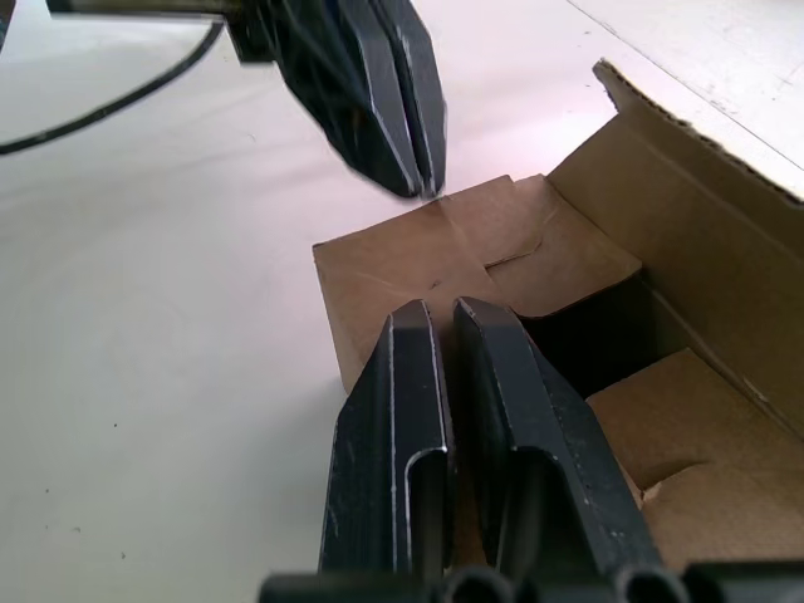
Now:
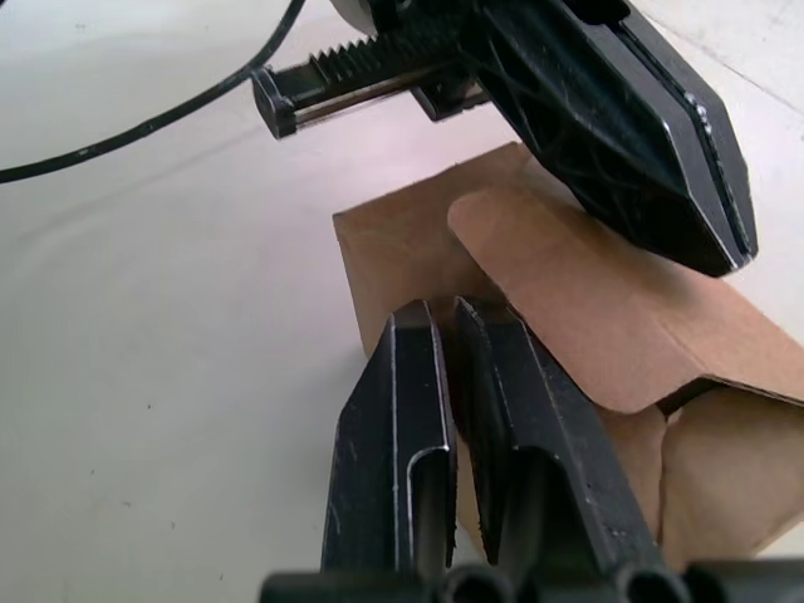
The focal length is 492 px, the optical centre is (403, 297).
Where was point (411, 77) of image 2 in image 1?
moved
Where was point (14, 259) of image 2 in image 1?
out of view
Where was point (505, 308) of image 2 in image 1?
on the gripper
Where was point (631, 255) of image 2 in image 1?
moved
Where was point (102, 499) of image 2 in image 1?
[50, 510]
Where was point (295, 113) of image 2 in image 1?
moved
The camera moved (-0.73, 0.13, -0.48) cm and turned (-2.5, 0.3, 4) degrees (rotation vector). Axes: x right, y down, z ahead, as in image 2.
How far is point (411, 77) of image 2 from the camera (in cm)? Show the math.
Same point in image 1: it moved, so can't triangulate
Depth ≈ 11.0 cm
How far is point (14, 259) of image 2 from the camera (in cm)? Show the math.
Same point in image 1: out of view, so can't triangulate
Depth ≈ 21.3 cm
